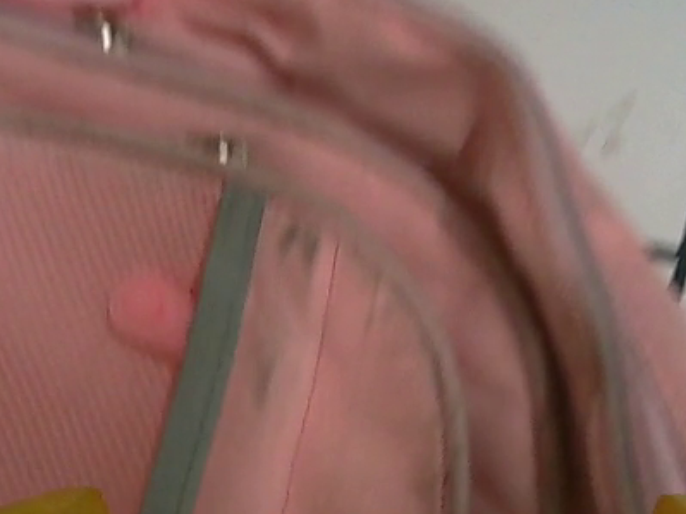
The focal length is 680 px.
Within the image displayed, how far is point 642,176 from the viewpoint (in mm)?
189

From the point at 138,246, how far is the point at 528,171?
0.08m

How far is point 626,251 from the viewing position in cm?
13.1

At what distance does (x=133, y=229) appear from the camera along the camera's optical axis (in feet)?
0.48

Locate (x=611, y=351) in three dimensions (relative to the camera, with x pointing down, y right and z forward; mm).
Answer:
(17, 49, 121)

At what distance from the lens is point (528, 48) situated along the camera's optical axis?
0.20 m

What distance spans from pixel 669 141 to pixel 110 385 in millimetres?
160

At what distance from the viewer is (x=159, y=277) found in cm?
14.3

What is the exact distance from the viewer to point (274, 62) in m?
0.16

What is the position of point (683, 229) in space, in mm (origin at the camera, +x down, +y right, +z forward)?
(-8, 94, 184)

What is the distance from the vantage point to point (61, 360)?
0.14 m

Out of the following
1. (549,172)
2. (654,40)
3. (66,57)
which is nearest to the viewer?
(549,172)

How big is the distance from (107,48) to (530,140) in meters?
0.10

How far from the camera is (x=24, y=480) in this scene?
0.435 feet

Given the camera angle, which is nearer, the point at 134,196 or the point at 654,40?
the point at 134,196

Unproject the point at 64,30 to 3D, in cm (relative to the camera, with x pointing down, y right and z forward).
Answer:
(-5.4, -6.6, 16.5)

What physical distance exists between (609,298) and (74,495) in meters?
0.10

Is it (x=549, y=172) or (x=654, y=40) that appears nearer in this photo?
(x=549, y=172)

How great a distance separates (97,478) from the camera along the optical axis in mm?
132

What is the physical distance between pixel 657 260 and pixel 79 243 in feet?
0.48

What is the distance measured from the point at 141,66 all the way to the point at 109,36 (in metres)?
0.01

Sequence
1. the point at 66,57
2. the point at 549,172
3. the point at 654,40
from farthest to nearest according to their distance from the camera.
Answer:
the point at 654,40 > the point at 66,57 > the point at 549,172
